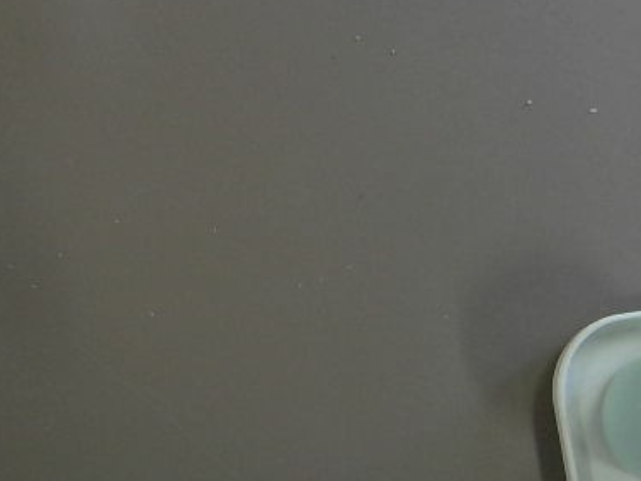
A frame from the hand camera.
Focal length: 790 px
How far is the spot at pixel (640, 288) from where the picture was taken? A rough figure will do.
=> roughly 36 cm
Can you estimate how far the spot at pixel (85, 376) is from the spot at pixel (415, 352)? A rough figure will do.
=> roughly 14 cm
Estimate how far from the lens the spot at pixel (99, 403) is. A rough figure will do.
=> roughly 32 cm
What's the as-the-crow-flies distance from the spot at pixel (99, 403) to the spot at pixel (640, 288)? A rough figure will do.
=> roughly 25 cm
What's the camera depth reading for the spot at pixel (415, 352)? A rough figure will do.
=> roughly 34 cm
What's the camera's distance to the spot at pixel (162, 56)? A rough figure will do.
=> roughly 35 cm
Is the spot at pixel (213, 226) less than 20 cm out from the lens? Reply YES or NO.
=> NO
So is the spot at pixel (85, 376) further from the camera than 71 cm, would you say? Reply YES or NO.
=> NO
